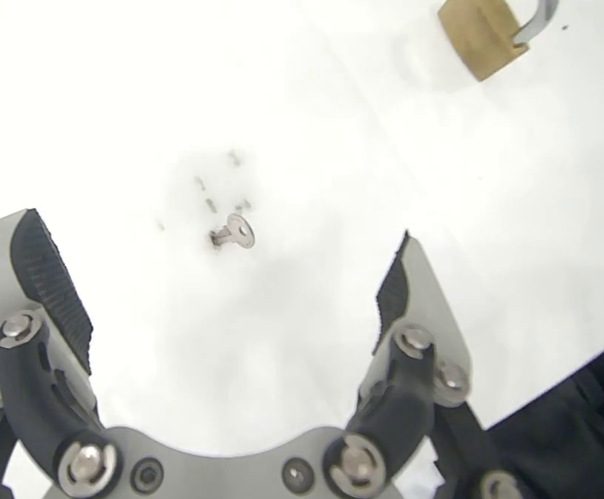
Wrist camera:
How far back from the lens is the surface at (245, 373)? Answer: 8.0in
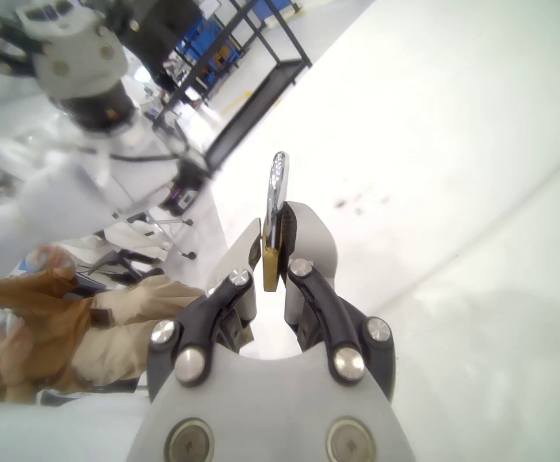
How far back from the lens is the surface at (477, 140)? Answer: 6.6in
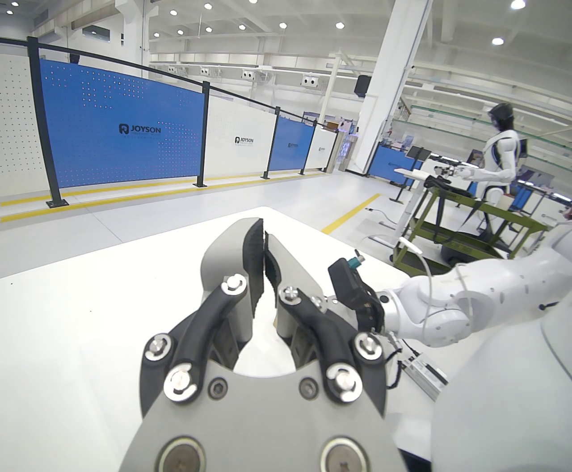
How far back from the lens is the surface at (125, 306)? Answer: 13.8in
